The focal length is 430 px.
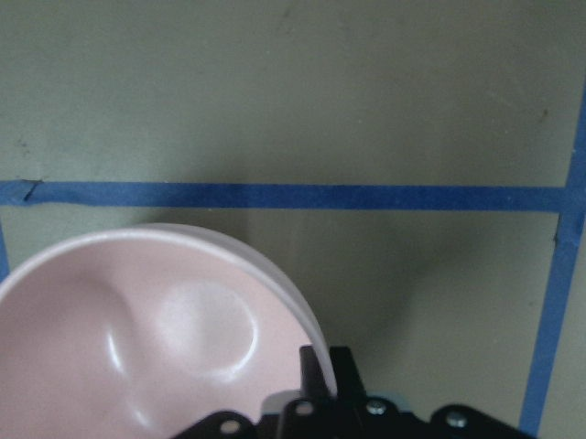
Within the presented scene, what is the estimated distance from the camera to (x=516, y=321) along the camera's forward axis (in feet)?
0.592

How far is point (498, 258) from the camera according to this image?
0.172 meters

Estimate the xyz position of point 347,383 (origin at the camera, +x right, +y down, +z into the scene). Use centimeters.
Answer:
(1.6, 5.0, 13.0)

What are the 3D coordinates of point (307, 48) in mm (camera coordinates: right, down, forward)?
(5, -61, 151)

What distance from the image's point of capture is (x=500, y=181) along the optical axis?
0.164 m

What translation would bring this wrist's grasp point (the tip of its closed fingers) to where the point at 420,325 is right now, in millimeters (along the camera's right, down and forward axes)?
(42, -13, 21)

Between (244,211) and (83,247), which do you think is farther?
(244,211)

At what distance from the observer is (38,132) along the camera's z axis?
16.2cm

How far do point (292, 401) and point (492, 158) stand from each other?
114 millimetres

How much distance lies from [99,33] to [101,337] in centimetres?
12.0

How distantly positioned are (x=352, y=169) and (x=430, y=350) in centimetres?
8.8

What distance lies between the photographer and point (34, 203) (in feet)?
0.557

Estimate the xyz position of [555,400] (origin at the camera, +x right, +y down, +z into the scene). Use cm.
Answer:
(11.8, 8.1, 19.1)

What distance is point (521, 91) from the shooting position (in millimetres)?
154

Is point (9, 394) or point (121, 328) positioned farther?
point (121, 328)

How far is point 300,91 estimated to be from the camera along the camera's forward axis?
156 mm

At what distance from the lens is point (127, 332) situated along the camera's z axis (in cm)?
18.3

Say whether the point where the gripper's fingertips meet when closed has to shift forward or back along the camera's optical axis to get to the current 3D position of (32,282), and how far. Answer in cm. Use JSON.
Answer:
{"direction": "back", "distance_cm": 2.2}

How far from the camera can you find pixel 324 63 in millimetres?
153

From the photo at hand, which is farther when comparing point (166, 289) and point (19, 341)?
point (166, 289)

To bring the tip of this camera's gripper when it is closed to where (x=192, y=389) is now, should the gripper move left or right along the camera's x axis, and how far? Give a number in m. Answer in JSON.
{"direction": "left", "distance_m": 0.057}

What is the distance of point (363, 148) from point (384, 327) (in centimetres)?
7.7

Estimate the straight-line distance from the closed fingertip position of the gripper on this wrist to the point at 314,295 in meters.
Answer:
0.032

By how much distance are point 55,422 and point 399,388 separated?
144 mm

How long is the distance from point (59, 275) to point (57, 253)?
16mm
